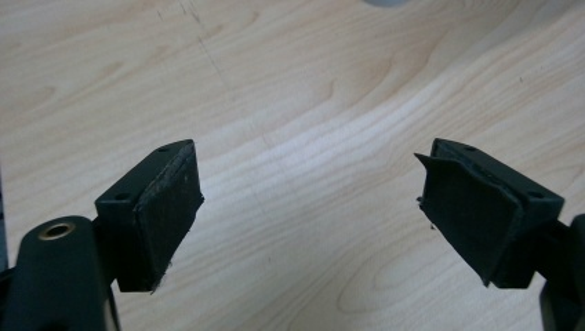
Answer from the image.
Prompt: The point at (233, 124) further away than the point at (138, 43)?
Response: no

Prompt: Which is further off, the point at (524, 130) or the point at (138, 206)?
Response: the point at (524, 130)

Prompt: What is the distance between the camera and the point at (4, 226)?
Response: approx. 172 millimetres

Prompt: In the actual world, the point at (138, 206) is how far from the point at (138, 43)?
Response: approx. 218 millimetres

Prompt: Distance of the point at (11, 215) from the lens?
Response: approx. 175 millimetres

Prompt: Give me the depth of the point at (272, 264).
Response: approx. 160 millimetres

